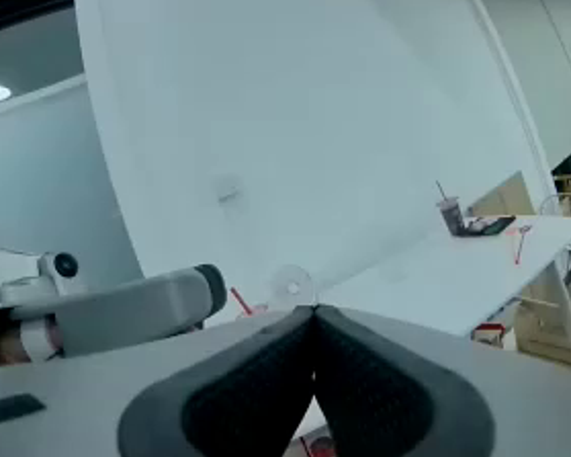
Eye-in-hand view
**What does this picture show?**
It shows a view over a gripper's closed dark fingertips towards a white table with a few items on it, against a pale wall.

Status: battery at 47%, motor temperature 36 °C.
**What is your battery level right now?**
47%

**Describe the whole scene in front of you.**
Your gripper's dark fingertips meet at the bottom centre, with a white table and a large pale wall beyond them. On the right side of the table are a cup with a straw, a dark tray-like object and something thin and red. A rounded grey and white piece of equipment reaches in from the left.

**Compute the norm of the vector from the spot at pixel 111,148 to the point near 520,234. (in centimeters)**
139 cm.

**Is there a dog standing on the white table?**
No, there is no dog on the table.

